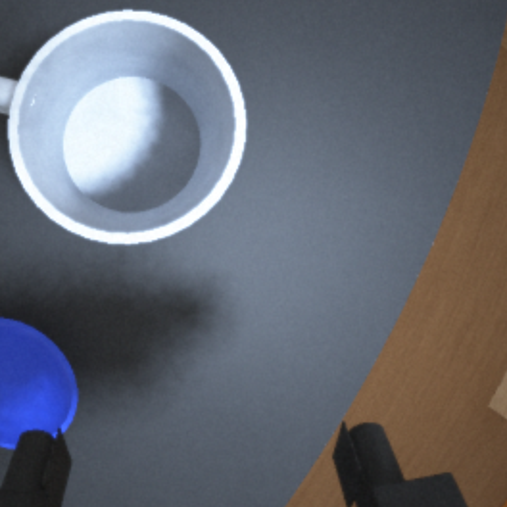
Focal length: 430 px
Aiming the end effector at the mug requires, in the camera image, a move up.
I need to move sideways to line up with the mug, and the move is 37mm left.
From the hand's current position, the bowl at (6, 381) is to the left.
